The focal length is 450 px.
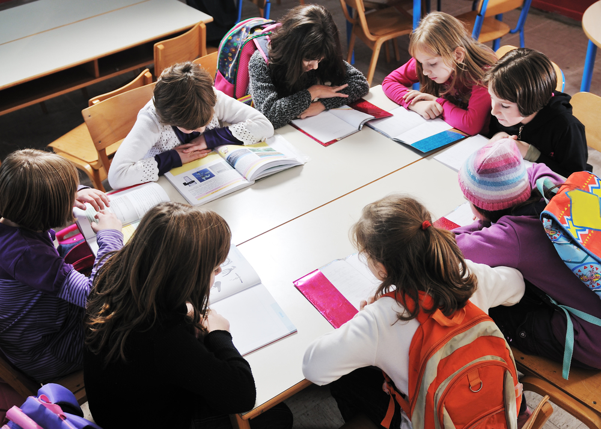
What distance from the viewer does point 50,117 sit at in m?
3.41

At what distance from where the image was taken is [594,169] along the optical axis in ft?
9.07

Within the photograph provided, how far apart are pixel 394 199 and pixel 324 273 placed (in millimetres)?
419

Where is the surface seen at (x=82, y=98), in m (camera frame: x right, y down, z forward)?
(-1.76, -0.93, 3.62)

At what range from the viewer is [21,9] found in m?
3.16

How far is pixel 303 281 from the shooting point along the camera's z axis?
1321 millimetres

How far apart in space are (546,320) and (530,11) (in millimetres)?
4631

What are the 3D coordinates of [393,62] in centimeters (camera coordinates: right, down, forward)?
(82, -133, 391)

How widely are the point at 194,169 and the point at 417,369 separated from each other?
1.15 meters

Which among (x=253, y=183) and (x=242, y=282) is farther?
(x=253, y=183)

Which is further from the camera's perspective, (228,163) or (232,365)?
(228,163)

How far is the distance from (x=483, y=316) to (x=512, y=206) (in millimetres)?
412

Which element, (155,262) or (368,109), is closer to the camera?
(155,262)

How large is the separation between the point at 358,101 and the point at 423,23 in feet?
1.45

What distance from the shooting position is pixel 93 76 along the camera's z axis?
2.75m

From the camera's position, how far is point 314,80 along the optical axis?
84.7 inches

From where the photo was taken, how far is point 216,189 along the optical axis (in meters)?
1.66

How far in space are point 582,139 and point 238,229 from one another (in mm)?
1303

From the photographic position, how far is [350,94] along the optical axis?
211 cm

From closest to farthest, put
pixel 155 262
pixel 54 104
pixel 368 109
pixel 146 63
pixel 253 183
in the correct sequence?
pixel 155 262 < pixel 253 183 < pixel 368 109 < pixel 146 63 < pixel 54 104

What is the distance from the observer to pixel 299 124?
6.61ft

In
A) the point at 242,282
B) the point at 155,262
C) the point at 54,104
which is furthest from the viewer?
the point at 54,104

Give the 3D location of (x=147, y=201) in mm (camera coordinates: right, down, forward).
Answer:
(-541, -46, 1583)
